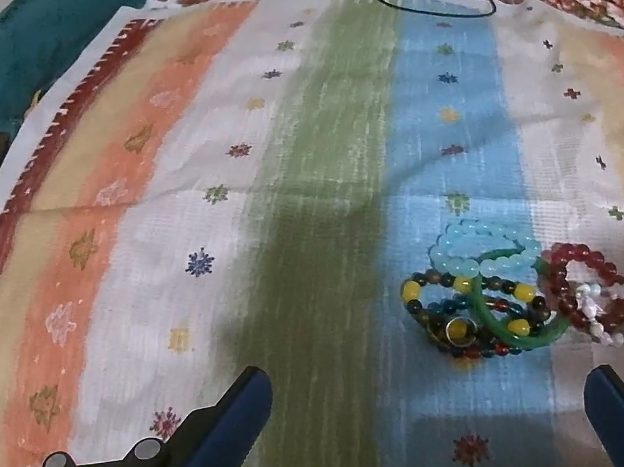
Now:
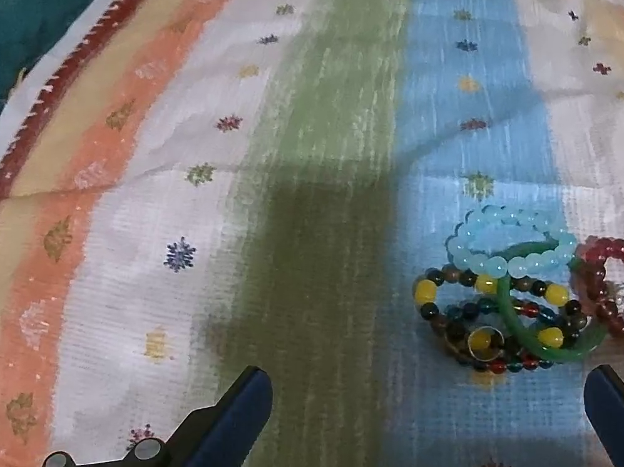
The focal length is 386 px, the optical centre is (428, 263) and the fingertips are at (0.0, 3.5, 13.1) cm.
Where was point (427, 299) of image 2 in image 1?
[413, 297]
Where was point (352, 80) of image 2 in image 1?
[347, 112]
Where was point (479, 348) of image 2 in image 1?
[456, 336]
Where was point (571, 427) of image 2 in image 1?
[541, 405]
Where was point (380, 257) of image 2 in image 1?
[373, 263]
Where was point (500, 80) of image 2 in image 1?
[477, 109]
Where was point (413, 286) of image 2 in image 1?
[401, 286]
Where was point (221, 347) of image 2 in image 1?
[238, 339]
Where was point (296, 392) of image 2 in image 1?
[302, 373]
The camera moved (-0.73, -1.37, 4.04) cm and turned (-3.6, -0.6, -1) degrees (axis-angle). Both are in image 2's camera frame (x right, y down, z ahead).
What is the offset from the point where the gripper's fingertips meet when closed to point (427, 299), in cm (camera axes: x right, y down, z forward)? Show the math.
In image 1: (413, 297)
Lens distortion: small
Corrected for the turn = (413, 297) rotated by (3.6, 0.6, 1) degrees = (417, 272)
Parallax in y = 272 - 299 = -27 px
Pixels from centre = 272 - 263 = 9 px
Depth = (focal length * move down - pixels from centre * move ahead) / parallax = (386 * (-1.37) - 9 * 4.04) / (-27) = (-528.82 - 36.36) / (-27) = -565.18 / (-27) = 20.9 cm
Right of the camera = (x - centre x) * depth / focal length = (427 - 428) * 20.9 / 386 = -0.1 cm
Down from the camera = (y - centre y) * depth / focal length = (299 - 263) * 20.9 / 386 = 1.9 cm
Offset = (right, down, depth) - fingertips = (-0.1, 1.9, 20.9) - (0.0, 3.5, 13.1) = (-0.1, -1.6, 7.8) cm
Would the fingertips close on that exact spot? no
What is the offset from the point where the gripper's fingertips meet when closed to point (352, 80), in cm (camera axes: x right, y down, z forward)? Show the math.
In image 1: (347, 112)
Lens distortion: too large to triangulate
Estimated depth ≈ 28.1 cm
Right of the camera ≈ -6.1 cm
Down from the camera ≈ -14.8 cm
Offset = (right, down, depth) - fingertips = (-6.1, -14.8, 28.1) - (0.0, 3.5, 13.1) = (-6.1, -18.3, 15.0) cm
Would the fingertips close on that exact spot? no
